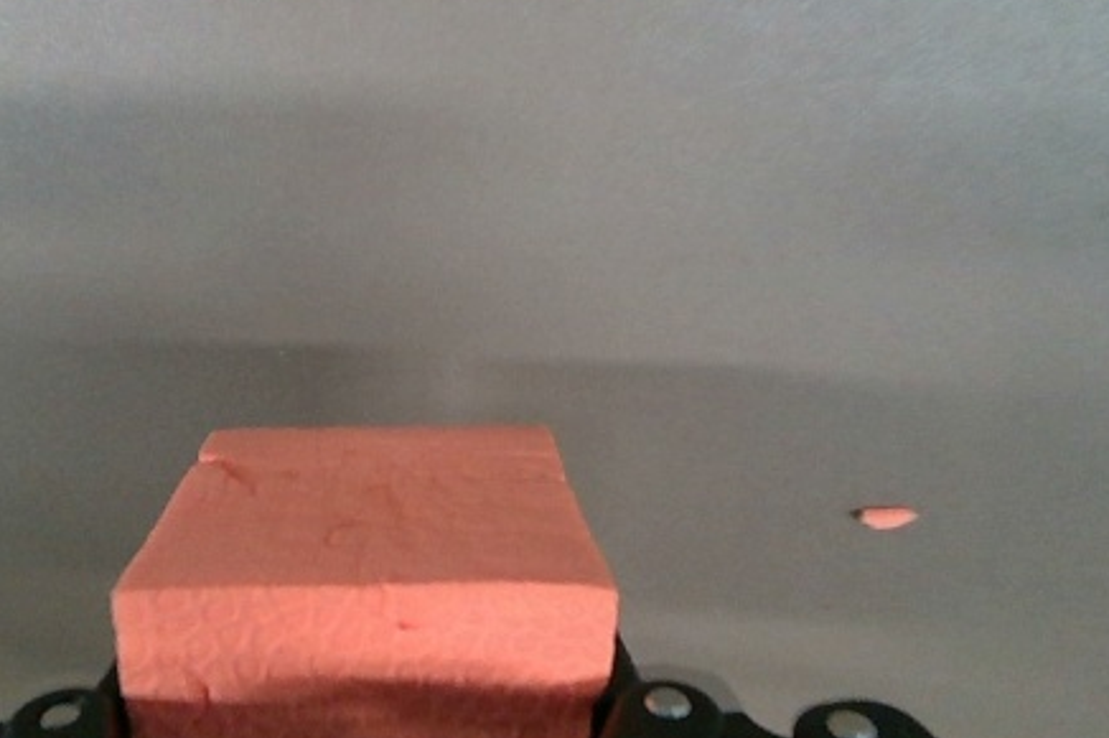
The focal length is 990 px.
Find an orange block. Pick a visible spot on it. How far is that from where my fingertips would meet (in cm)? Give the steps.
Where the fingertips would meet: at (384, 609), depth ≈ 16.4 cm
Orange block: at (367, 617), depth ≈ 12.2 cm
Ahead = object depth − fingertip depth = 12.2 − 16.4 = -4.2 cm
Right of the fingertips ≈ 0.1 cm
Down from the fingertips ≈ -1.4 cm
Distance = √(ahead² + right² + down²) = √((-4.2)² + 0.1² + (-1.4)²) = 4.4 cm
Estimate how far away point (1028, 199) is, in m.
0.23
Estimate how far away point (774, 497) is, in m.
0.25
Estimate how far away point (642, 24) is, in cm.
23.1
